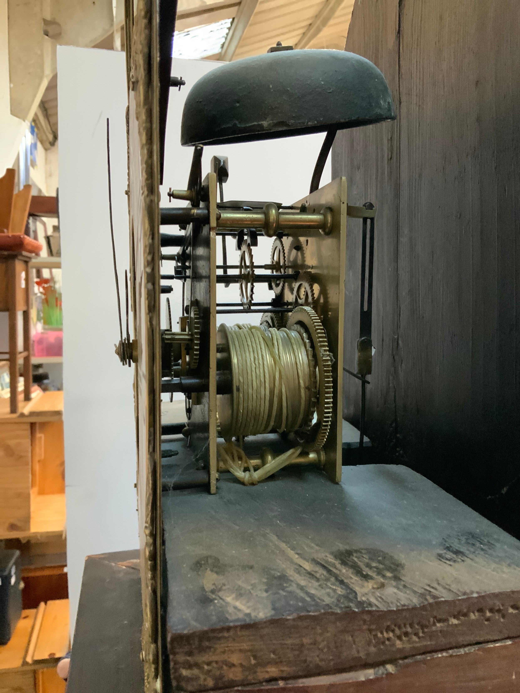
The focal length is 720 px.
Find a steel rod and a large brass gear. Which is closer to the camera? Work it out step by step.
Steel rod: at (255, 278), depth ≈ 40.3 cm
Large brass gear: at (323, 375), depth ≈ 34.8 cm
Comparison: 34.8 < 40.3
Closer: large brass gear
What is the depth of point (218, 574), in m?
0.282
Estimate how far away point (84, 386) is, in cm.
55.9
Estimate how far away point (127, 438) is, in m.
0.569
